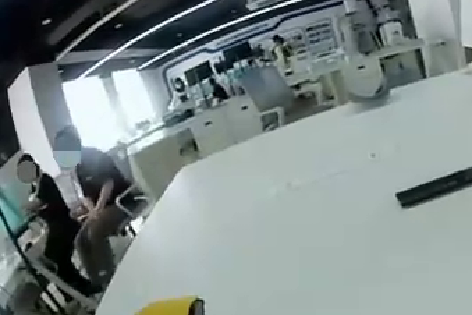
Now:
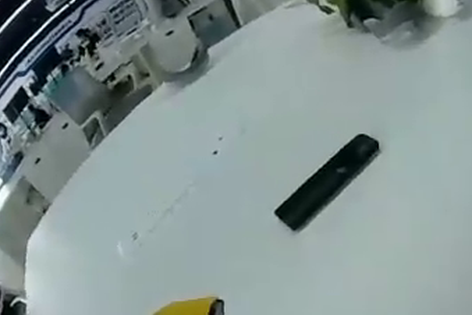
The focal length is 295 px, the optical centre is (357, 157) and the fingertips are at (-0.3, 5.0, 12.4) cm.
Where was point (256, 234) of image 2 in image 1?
[374, 206]
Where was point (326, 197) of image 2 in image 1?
[434, 195]
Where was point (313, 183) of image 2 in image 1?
[428, 185]
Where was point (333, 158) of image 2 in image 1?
[449, 175]
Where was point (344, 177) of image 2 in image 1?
[451, 187]
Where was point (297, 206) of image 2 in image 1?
[412, 195]
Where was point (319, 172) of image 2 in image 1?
[435, 180]
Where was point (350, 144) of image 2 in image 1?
[464, 170]
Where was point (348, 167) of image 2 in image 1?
[457, 183]
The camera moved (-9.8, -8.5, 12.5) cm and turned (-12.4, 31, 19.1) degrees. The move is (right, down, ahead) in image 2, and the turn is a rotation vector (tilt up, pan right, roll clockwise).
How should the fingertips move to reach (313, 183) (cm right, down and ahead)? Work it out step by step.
Match in image 1: (428, 185)
Lens distortion: small
With the camera's turn undone = (428, 185) rotated by (12.4, -31, -19.1) degrees = (261, 123)
Disparity in y = 123 - 183 = -60 px
Pixels from centre = 123 - 157 = -34 px
Depth = (focal length * move down - pixels from centre * move ahead) / disparity = (295 * (-8.5) - (-34) * 12.5) / (-60) = (-2507.5 - (-425)) / (-60) = -2082.5 / (-60) = 34.7 cm
Right of the camera = (x - centre x) * depth / focal length = (313 - 357) * 34.7 / 295 = -5.2 cm
Down from the camera = (y - centre y) * depth / focal length = (183 - 157) * 34.7 / 295 = 3.1 cm
Offset = (right, down, depth) - fingertips = (-5.2, 3.1, 34.7) - (-0.3, 5.0, 12.4) = (-4.9, -1.9, 22.3) cm
Between the fingers? no
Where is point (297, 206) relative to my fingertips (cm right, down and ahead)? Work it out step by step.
Match in image 1: (412, 195)
Lens distortion: small
With the camera's turn undone = (412, 195) rotated by (12.4, -31, -19.1) degrees = (248, 138)
Disparity in y = 138 - 206 = -68 px
Pixels from centre = 138 - 157 = -19 px
Depth = (focal length * move down - pixels from centre * move ahead) / disparity = (295 * (-8.5) - (-19) * 12.5) / (-68) = (-2507.5 - (-237.5)) / (-68) = -2270 / (-68) = 33.4 cm
Right of the camera: about -7.0 cm
Down from the camera: about 5.8 cm
Offset = (right, down, depth) - fingertips = (-7.0, 5.8, 33.4) - (-0.3, 5.0, 12.4) = (-6.7, 0.8, 21.0) cm
Between the fingers? no
